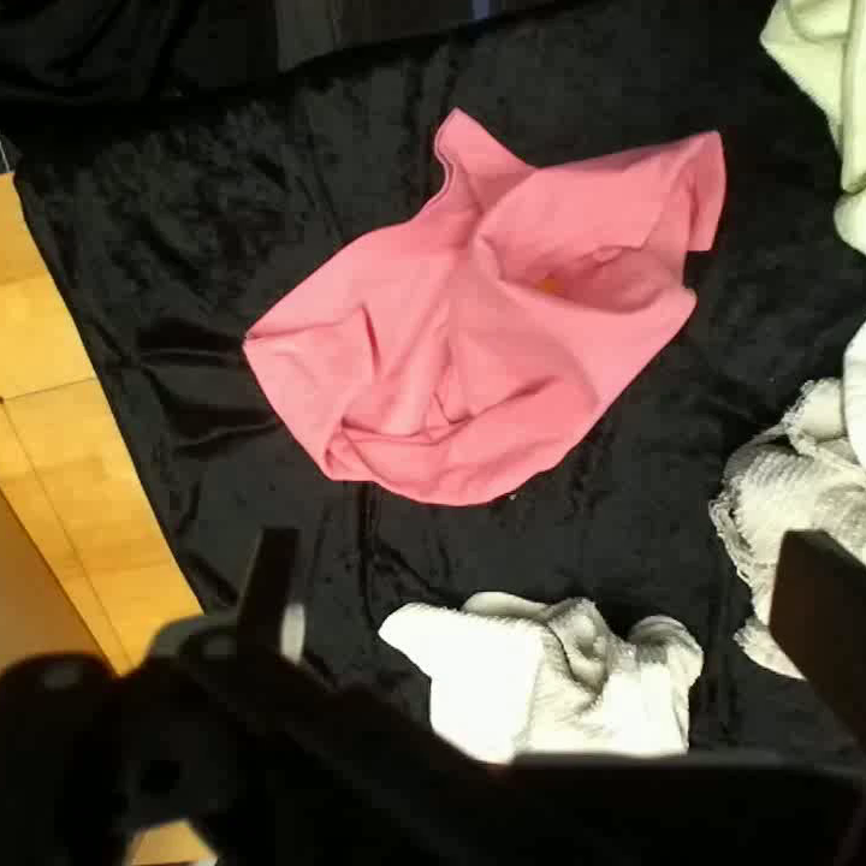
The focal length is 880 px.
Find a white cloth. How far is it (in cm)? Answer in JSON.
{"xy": [545, 687], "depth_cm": 59.7}
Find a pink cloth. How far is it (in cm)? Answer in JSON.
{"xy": [449, 353], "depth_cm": 55.1}
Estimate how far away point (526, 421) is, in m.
0.523
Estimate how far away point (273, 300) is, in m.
0.570
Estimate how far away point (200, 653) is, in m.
0.112
